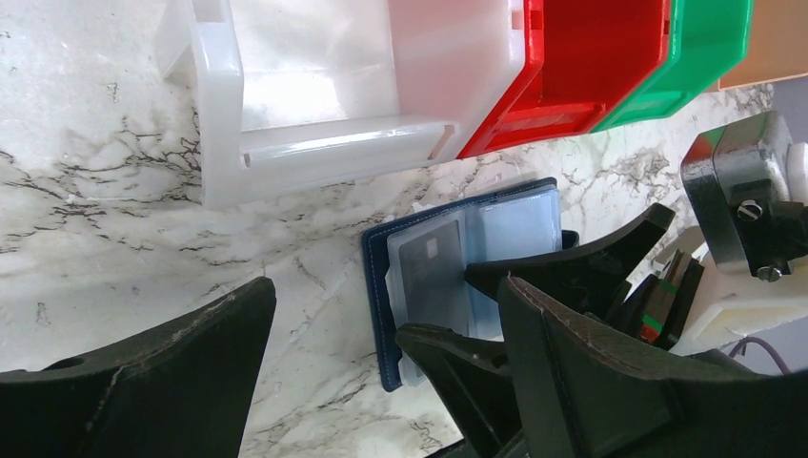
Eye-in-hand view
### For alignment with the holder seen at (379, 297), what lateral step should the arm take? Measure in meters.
0.009 left

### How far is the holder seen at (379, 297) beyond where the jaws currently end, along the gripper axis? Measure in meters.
0.042

